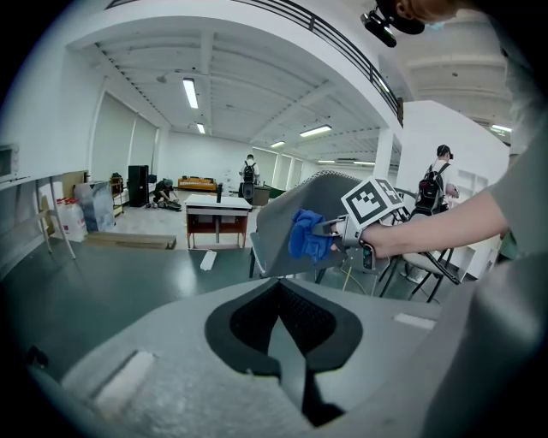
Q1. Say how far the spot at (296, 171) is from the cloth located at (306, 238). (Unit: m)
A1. 5.49

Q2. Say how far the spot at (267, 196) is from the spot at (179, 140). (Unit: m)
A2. 4.23

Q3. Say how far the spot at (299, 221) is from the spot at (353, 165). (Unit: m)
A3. 6.17

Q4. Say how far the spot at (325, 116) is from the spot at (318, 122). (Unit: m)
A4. 0.42

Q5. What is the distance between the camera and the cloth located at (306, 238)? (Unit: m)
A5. 0.34

